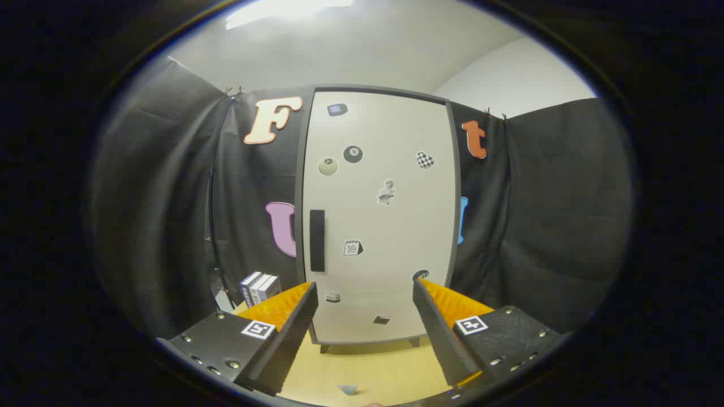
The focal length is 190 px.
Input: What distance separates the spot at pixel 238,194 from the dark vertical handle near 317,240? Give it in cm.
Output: around 61.4cm
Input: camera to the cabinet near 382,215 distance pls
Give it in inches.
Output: around 15.2in
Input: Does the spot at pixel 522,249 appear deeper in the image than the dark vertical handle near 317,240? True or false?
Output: true
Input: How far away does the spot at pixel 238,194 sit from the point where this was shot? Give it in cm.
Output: around 70.7cm
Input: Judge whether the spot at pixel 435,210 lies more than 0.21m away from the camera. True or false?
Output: true
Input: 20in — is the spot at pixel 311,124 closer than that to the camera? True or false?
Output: true
